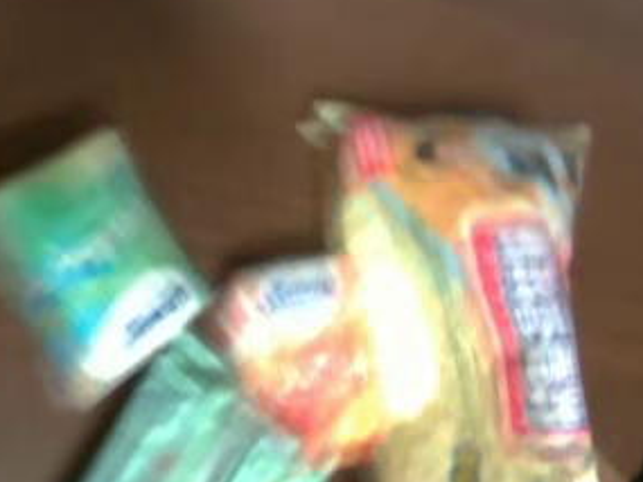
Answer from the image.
Is the snack bag @ (66, 239) more than 0.02 metres in width?
=> Yes.
Find the depth of the snack bag @ (66, 239). In metres, please. A rough figure will do.
=> 0.23 metres.
